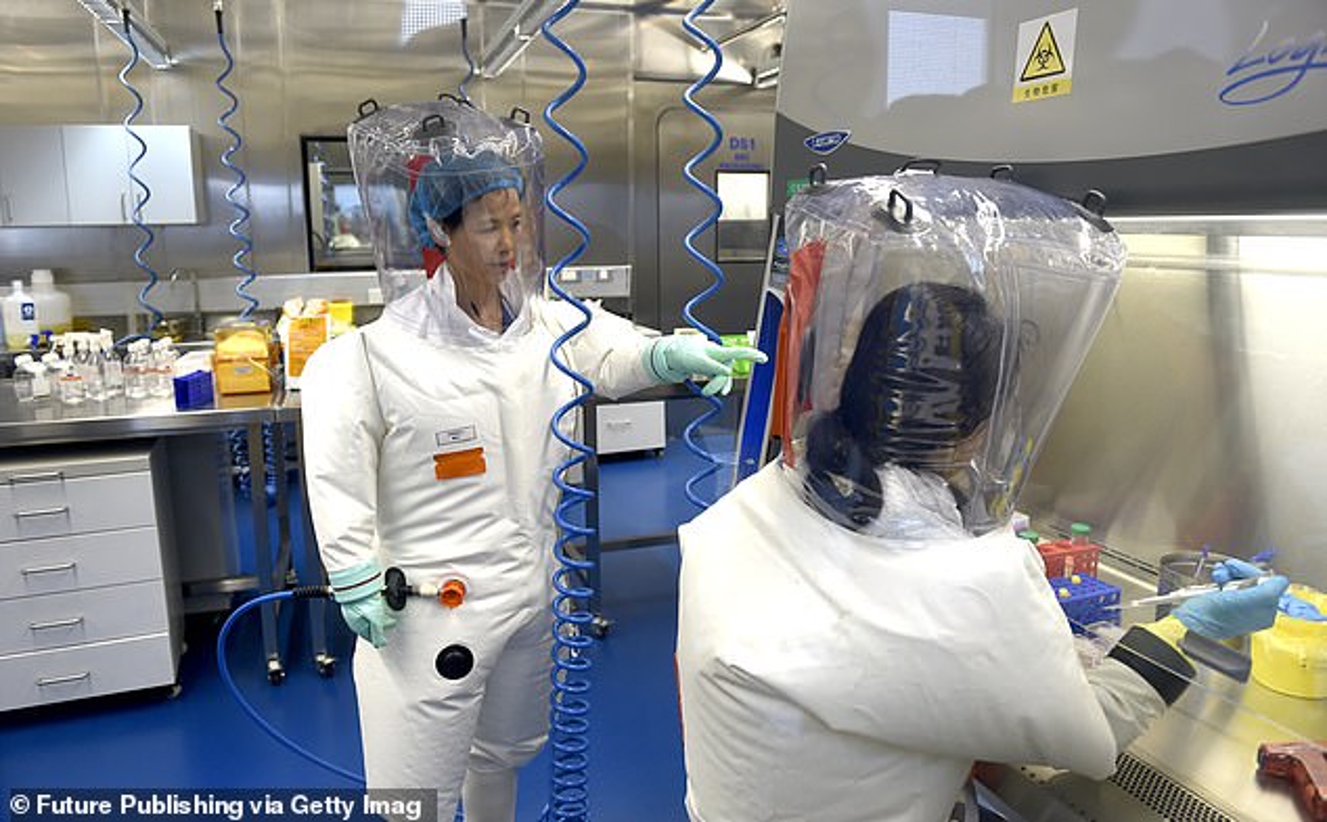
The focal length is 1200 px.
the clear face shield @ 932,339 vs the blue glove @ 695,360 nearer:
the clear face shield
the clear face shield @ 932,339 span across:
0.35 metres
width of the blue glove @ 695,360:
0.10 metres
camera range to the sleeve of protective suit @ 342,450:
2.01 metres
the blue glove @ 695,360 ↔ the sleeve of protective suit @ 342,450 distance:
0.61 metres
